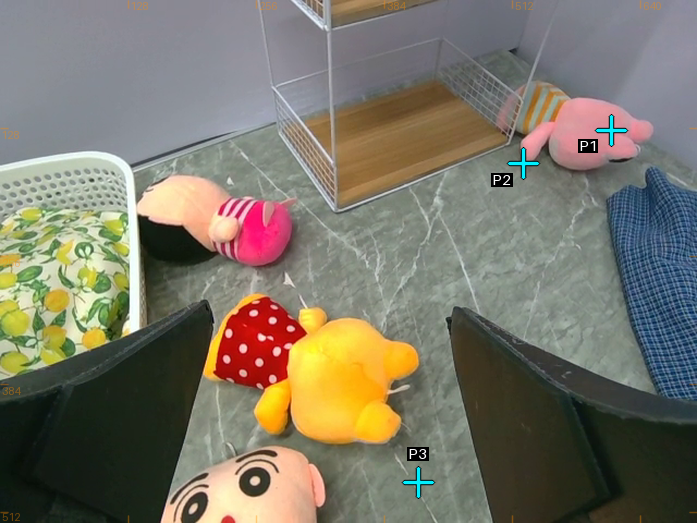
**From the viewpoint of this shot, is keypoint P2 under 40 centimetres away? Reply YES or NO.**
NO

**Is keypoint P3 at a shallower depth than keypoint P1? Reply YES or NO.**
YES

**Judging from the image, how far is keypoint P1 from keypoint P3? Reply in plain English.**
Best guess: 49.8 centimetres.

